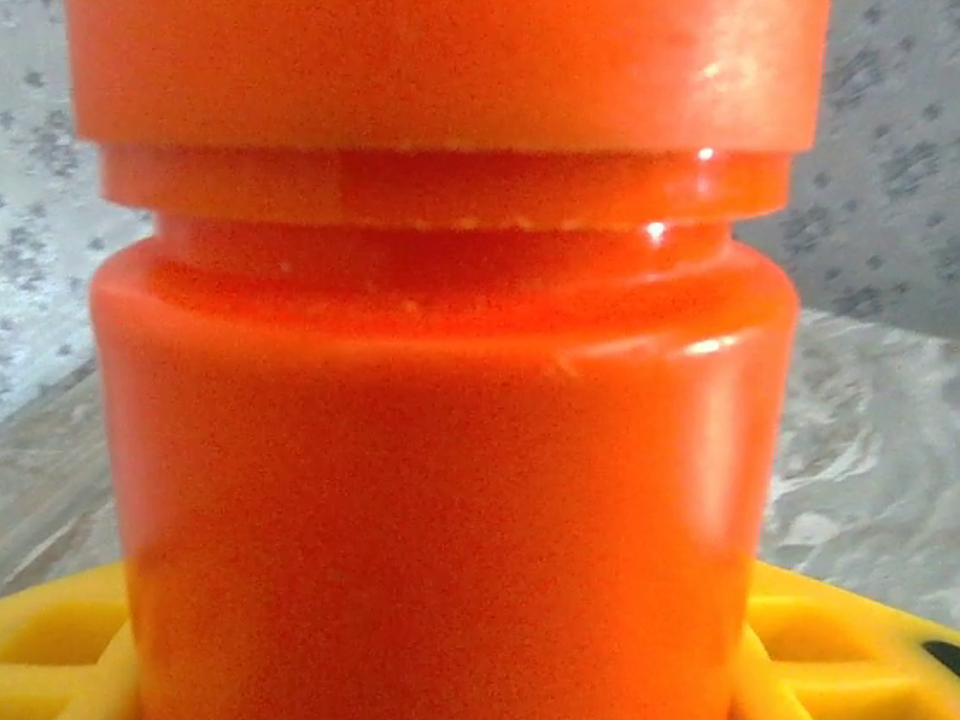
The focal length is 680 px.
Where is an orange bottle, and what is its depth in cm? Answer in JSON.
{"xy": [442, 341], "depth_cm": 4.4}
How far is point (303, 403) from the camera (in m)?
0.04
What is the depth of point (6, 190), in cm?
46.5
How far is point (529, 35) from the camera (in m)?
0.04
